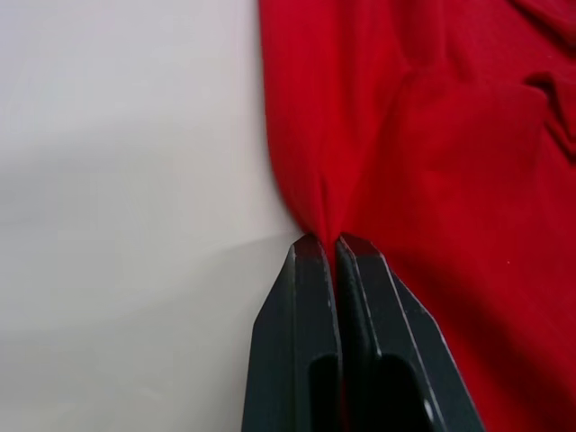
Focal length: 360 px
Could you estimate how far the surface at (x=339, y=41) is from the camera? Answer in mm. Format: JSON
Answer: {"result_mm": 130}
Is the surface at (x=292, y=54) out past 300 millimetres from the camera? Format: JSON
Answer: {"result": false}
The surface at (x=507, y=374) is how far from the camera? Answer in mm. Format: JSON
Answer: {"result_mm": 85}
